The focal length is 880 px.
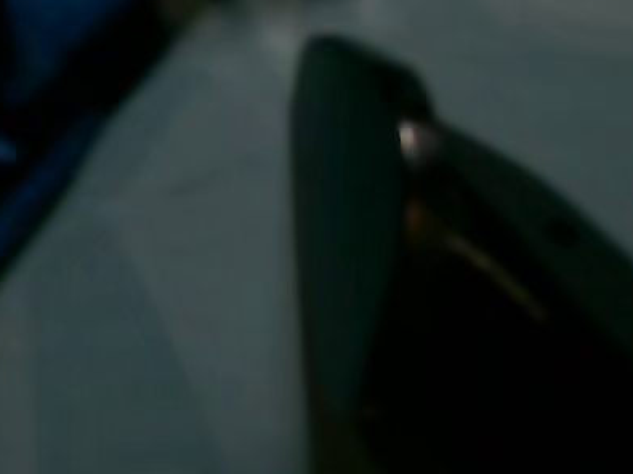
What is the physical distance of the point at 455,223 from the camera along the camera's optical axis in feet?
0.274

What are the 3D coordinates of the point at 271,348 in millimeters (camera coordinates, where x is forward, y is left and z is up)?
(129, 7, -16)

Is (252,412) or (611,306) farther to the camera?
(252,412)

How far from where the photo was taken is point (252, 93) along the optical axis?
12.8 centimetres

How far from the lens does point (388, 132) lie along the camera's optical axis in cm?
8.7

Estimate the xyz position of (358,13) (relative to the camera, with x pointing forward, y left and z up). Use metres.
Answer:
(0.125, -0.005, 0.031)

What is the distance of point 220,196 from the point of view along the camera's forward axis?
0.129 metres

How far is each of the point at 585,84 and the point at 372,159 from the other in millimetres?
41

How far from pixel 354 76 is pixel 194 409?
0.061 metres

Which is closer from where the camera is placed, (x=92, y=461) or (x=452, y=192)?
(x=452, y=192)

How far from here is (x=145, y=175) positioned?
0.132 m

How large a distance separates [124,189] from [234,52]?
0.027 metres

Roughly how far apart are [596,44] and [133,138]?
0.210 ft

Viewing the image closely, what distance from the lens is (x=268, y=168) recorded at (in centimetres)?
12.7

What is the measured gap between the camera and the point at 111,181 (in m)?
0.132

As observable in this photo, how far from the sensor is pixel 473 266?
82 millimetres

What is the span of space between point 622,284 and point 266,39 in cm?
6.8

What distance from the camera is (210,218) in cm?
13.0

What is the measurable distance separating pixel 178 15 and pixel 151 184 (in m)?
0.026

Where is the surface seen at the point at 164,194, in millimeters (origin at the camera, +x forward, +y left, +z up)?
(131, 23, 6)

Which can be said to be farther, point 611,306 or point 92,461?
point 92,461
